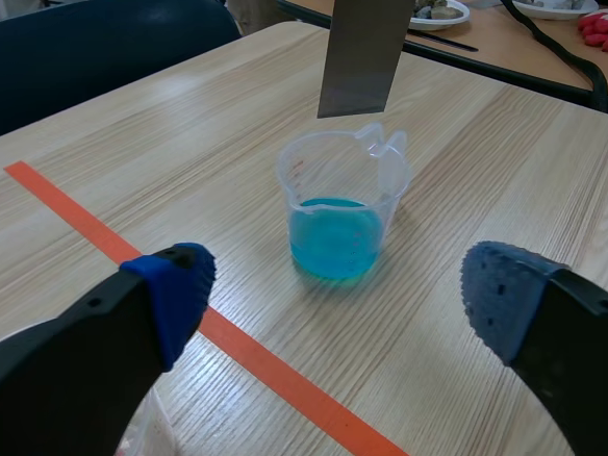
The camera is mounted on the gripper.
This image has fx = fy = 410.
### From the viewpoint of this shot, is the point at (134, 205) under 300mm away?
nope

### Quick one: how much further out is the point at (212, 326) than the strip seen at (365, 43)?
approximately 80mm

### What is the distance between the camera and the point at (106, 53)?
approximately 567mm

